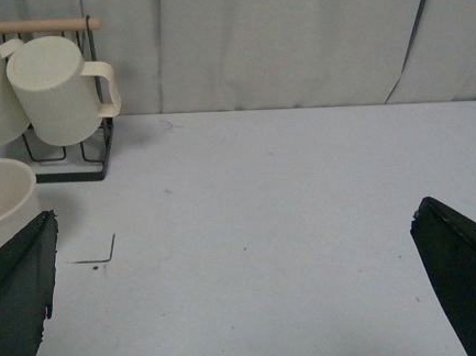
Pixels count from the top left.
The Euclidean distance from the gripper fingertips to the cup @ (51, 76) is 357 millimetres.
